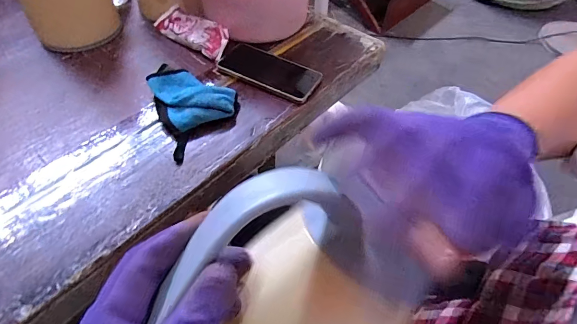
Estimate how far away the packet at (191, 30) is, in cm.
63.8
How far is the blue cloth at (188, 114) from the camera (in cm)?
51.9
